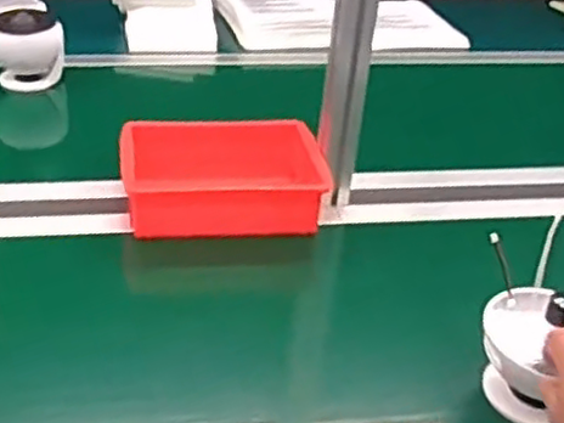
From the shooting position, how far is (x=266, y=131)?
104.0cm

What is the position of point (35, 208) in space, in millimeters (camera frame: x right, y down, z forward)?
(-302, -4, 945)

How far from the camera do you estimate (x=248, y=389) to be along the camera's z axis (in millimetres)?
1150

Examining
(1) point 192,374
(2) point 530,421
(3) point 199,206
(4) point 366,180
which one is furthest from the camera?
(1) point 192,374

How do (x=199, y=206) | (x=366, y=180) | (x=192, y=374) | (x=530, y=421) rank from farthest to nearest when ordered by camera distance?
(x=192, y=374)
(x=366, y=180)
(x=199, y=206)
(x=530, y=421)

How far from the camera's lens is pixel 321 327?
43.83 inches

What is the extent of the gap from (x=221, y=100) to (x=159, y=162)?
658 mm

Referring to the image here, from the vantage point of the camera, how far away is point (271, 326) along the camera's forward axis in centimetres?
111.8

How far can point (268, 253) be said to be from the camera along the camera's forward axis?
1063 mm

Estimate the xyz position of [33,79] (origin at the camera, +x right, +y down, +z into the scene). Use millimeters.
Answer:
(-409, -217, 1257)

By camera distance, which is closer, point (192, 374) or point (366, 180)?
point (366, 180)

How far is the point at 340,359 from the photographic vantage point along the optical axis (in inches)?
44.06

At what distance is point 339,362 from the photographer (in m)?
1.120

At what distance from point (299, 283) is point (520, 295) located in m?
0.369

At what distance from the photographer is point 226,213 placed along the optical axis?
3.048ft

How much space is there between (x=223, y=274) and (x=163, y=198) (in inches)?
7.04

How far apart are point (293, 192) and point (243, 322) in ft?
0.866

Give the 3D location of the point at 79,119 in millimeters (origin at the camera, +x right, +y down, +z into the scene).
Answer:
(-422, -191, 1604)

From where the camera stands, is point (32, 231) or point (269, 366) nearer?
point (32, 231)

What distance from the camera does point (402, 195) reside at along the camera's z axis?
101.9 cm

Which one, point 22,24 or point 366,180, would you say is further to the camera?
point 22,24

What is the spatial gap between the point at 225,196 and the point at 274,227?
6.9 cm

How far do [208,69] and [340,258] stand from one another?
53.9cm
